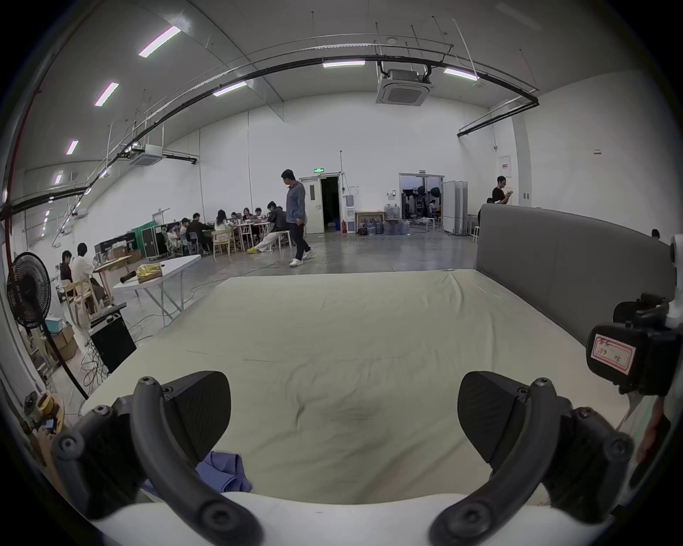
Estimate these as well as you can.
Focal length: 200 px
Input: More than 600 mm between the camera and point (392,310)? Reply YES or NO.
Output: YES
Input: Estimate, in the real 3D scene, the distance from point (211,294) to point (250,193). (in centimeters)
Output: 681.6 cm or so.
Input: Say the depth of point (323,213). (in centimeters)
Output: Point (323,213) sits about 722.6 cm away.
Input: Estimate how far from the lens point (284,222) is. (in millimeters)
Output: I'd estimate 4804 mm.
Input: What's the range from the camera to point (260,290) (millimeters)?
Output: Point (260,290) sits about 1233 mm away.
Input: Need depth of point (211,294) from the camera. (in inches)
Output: Estimated at 46.7 in.
